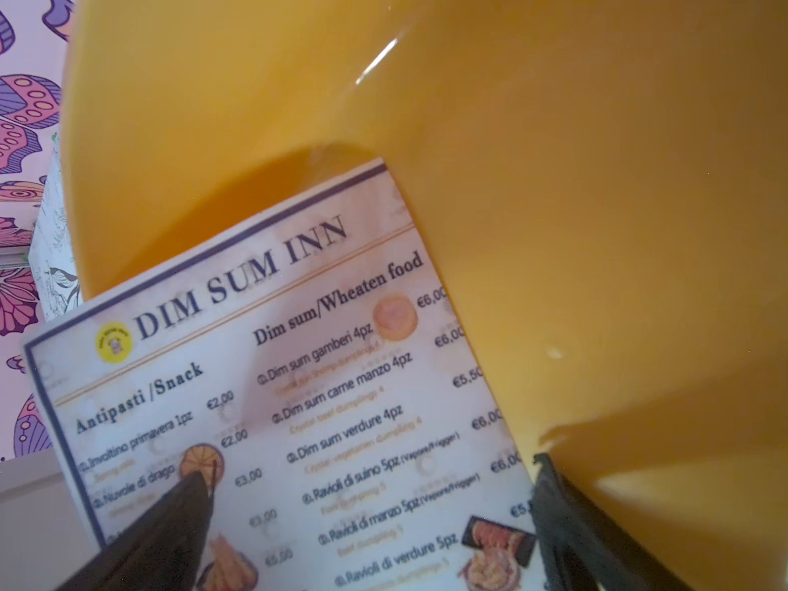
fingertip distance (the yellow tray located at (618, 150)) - 101 mm.
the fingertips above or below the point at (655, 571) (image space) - Above.
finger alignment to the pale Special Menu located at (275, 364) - Left by 31 mm and up by 20 mm.
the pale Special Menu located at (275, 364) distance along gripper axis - 26 mm.
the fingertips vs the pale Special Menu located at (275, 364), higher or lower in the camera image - Lower.
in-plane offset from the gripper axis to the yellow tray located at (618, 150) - Right by 56 mm and up by 81 mm.
